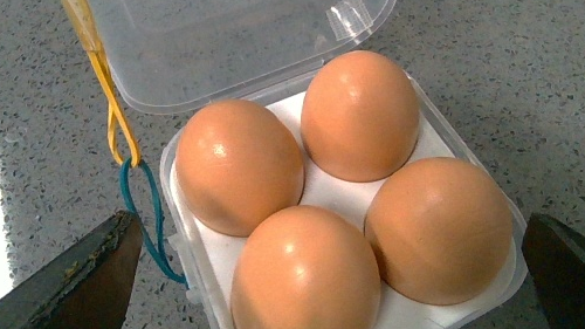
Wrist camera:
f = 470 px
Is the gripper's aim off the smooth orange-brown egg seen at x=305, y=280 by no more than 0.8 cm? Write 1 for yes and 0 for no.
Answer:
0
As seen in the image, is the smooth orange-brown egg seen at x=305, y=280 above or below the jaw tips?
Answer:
below
